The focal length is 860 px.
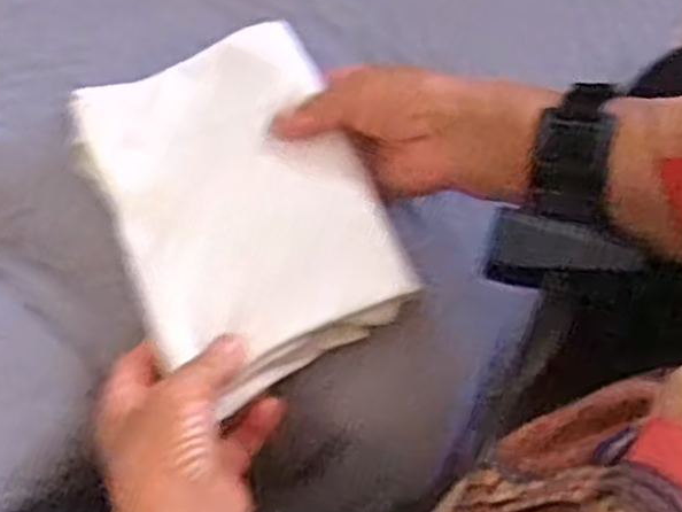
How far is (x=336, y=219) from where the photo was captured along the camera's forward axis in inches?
18.46

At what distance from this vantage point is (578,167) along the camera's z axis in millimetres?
426

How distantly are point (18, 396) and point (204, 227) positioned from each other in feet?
0.452

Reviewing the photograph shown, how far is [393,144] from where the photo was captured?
46.4 cm

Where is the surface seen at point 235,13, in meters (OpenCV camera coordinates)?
(-0.070, -0.162, 0.563)

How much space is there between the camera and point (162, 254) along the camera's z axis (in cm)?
46.8

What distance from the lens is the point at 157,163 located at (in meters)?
0.488

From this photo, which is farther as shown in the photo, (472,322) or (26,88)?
(26,88)

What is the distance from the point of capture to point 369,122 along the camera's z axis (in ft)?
1.522

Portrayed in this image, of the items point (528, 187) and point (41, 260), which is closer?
point (528, 187)

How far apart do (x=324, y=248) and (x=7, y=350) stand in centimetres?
18.6

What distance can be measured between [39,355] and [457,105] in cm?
26.4

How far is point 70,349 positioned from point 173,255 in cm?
8.0

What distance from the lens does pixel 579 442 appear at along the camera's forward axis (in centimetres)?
35.3

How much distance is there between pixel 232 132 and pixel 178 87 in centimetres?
5.0

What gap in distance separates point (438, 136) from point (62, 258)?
0.735ft

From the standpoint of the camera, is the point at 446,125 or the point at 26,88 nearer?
the point at 446,125

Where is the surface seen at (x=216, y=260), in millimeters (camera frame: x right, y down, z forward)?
(-68, 2, 466)

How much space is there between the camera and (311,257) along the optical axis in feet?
1.531

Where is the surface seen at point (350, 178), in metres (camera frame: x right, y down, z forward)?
(0.005, -0.042, 0.471)

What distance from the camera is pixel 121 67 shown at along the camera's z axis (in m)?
0.548
